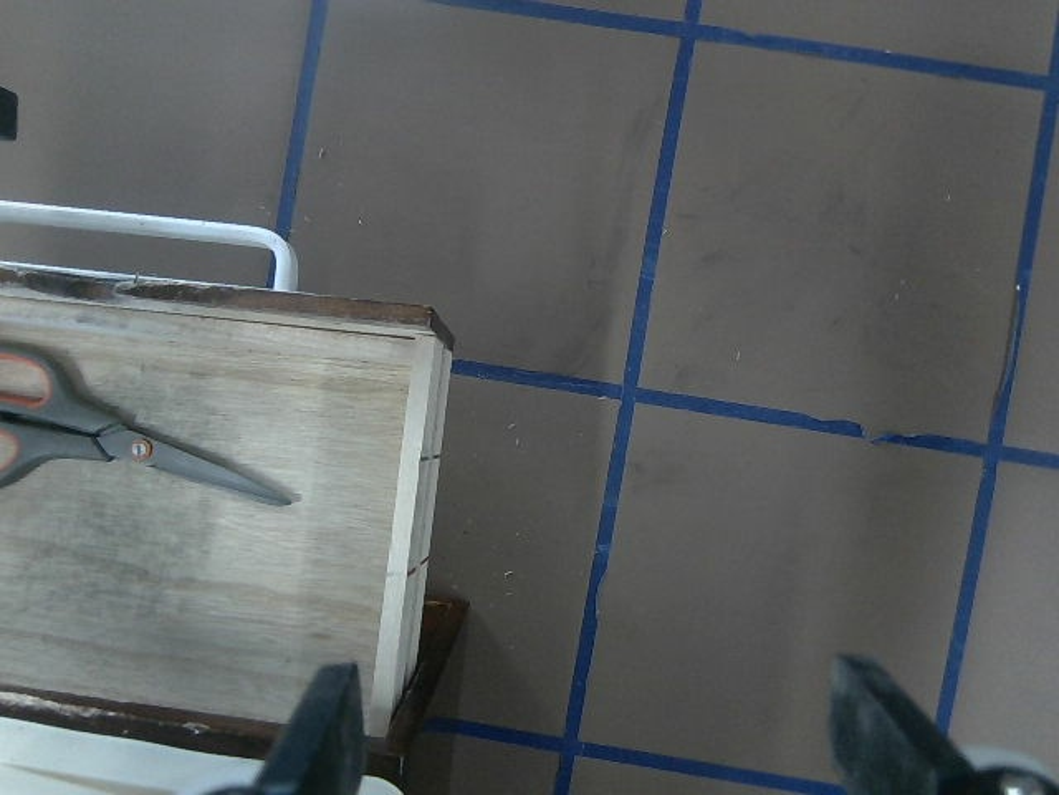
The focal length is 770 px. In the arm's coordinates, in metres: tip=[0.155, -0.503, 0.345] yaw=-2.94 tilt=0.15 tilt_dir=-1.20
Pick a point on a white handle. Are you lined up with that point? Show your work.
White handle: pixel (186, 227)
Going straight down, the gripper lands at: (571, 511)
Error right in the image ≈ -0.182 m
Error up in the image ≈ 0.154 m
Image right, in the arm's axes = (cos(yaw), sin(yaw)) = (cos(-2.94), sin(-2.94)) = (-0.980, -0.200)
Image up, in the arm's axes = (-sin(yaw), cos(yaw)) = (0.200, -0.980)
Move = error right · image right + error up · image up = -0.182 · (-0.980, -0.200) + 0.154 · (0.200, -0.980) = (0.209, -0.115) m
Target = tip + move = (0.155, -0.503) + (0.209, -0.115) = (0.364, -0.618) m
Length of the move = √(0.209² + (-0.115)²) = 0.239 m
Lined up (within 0.02 m)? 0.239 ≥ 0.02, so no
